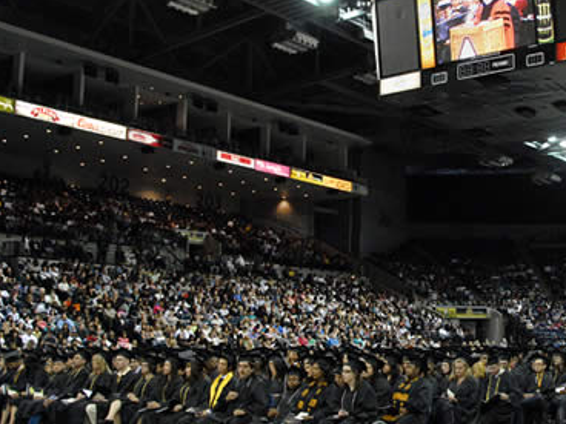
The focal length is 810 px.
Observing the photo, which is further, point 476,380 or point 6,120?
point 6,120

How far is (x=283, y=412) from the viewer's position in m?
10.3

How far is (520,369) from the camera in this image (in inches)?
529

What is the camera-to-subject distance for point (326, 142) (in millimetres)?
43687

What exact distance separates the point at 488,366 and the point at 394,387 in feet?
10.4

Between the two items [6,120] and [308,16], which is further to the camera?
[6,120]

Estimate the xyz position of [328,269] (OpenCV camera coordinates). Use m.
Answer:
(2.28, 2.87, 40.60)

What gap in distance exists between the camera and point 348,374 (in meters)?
9.86

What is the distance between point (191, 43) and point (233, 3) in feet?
18.5

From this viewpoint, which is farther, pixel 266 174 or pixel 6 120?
pixel 266 174

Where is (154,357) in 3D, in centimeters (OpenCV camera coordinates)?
(-192, 220, 1273)

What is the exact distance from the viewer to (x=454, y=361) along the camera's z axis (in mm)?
12354

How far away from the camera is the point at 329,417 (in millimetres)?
9765

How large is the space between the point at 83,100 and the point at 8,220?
27.6 feet

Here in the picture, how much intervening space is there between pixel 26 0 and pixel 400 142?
67.7ft

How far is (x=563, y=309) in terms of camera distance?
41.7 meters

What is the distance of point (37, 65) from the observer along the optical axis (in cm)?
3276

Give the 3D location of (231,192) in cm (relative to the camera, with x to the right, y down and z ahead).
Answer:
(-270, -103, 4420)

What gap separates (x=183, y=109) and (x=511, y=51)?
25232mm

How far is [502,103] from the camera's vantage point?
13730 millimetres

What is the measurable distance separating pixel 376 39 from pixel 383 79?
0.78m

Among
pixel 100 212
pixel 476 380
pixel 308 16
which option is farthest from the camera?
pixel 100 212

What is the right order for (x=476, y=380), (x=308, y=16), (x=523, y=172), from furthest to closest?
1. (x=523, y=172)
2. (x=308, y=16)
3. (x=476, y=380)
